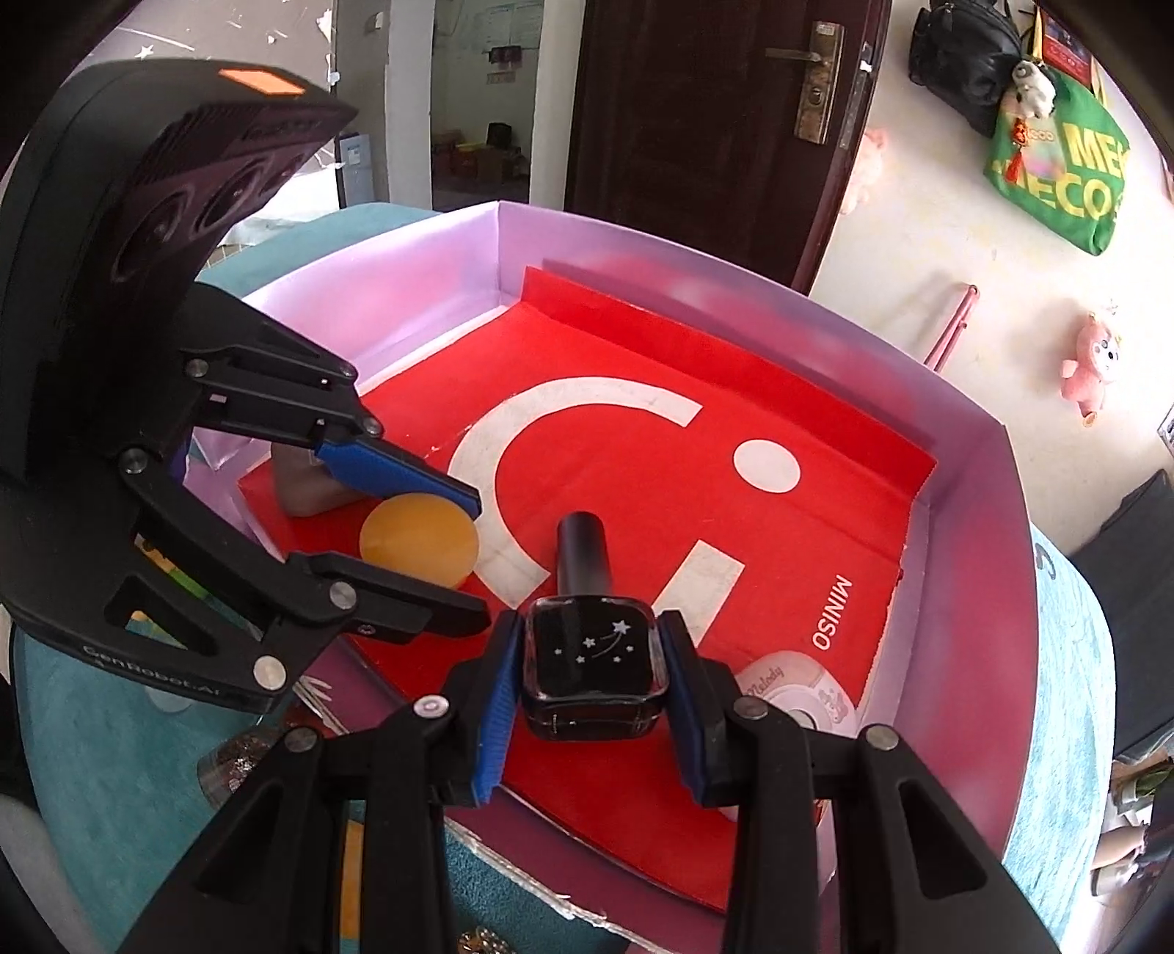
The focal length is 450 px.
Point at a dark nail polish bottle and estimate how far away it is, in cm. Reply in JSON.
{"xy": [593, 664], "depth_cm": 9.9}
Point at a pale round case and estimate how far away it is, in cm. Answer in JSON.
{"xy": [795, 690], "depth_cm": 10.5}
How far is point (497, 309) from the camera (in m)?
0.26
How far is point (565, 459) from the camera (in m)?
0.18
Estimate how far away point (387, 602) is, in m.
0.10
